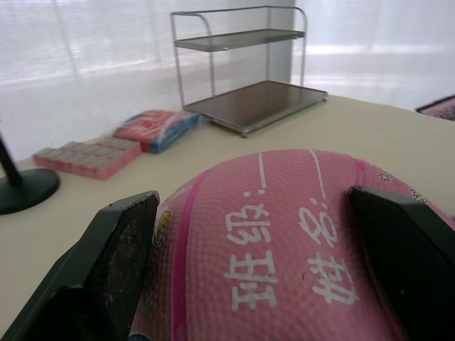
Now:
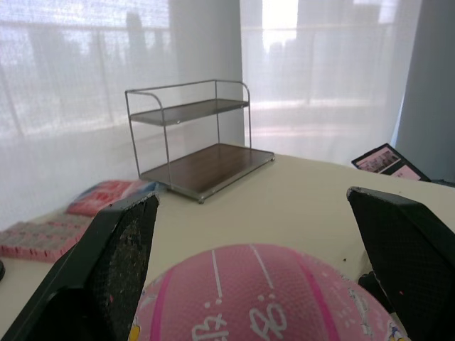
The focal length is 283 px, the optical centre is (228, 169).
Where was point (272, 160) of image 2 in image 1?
[325, 100]
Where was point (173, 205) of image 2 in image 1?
[215, 137]
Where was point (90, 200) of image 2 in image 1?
[135, 126]
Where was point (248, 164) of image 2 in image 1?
[298, 102]
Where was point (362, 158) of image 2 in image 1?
[429, 107]
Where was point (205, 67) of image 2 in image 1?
out of view
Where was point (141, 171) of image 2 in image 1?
[185, 103]
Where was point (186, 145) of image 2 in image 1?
[232, 81]
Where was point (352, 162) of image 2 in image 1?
[417, 110]
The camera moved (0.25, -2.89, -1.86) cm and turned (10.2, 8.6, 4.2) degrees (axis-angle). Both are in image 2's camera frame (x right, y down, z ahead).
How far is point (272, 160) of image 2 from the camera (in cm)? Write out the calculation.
Match in image 1: (325, 100)
Lens distortion: small
Without the rotation = (325, 100) rotated by (-10.2, -8.6, -4.2) degrees = (274, 148)
Disparity in y = 148 - 160 = -12 px
Pixels from centre = 148 - 169 = -21 px
Depth = (focal length · move down - pixels from centre · move ahead) / disparity = (283 · (-2.89) - (-21) · (-1.86)) / (-12) = (-817.87 - 39.06) / (-12) = -856.93 / (-12) = 71.4 cm
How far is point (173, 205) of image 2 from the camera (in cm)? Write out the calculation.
Match in image 1: (215, 137)
Lens distortion: small
Without the rotation = (215, 137) rotated by (-10.2, -8.6, -4.2) degrees = (171, 190)
Disparity in y = 190 - 205 = -15 px
Pixels from centre = 190 - 169 = 21 px
Depth = (focal length · move down - pixels from centre · move ahead) / disparity = (283 · (-2.89) - 21 · (-1.86)) / (-15) = (-817.87 - (-39.06)) / (-15) = -778.81 / (-15) = 51.9 cm
